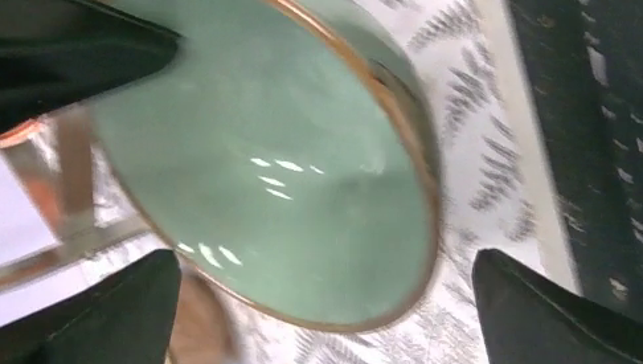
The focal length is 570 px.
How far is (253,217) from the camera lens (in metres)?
0.206

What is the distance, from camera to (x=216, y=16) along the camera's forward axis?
0.522 feet

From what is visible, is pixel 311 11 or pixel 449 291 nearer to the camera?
pixel 311 11

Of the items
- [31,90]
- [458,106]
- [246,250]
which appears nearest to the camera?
[31,90]

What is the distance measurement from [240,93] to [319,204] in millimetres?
45

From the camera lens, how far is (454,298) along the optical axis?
272mm

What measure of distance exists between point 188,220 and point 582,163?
144 millimetres

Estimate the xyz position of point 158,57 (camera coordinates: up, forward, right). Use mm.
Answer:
(36, 165, -47)

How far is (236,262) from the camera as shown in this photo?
0.670 ft

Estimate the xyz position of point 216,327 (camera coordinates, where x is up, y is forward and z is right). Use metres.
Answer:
(-0.120, 0.470, -0.086)

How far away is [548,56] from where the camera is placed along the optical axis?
19.8 centimetres

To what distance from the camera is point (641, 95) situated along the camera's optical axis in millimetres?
174

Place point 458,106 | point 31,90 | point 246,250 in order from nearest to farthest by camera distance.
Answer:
point 31,90 → point 246,250 → point 458,106

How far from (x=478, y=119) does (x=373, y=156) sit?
0.076m

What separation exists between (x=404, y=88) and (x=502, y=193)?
0.120m

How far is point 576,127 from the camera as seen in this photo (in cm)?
19.9

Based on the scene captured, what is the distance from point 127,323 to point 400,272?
2.87 inches

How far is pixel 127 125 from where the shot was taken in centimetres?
18.9

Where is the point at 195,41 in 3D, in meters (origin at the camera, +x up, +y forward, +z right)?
(0.042, 0.171, -0.038)

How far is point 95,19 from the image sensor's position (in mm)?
141

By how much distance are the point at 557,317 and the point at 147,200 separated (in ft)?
0.481

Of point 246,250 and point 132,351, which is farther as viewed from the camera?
point 246,250

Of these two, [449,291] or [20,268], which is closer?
[449,291]
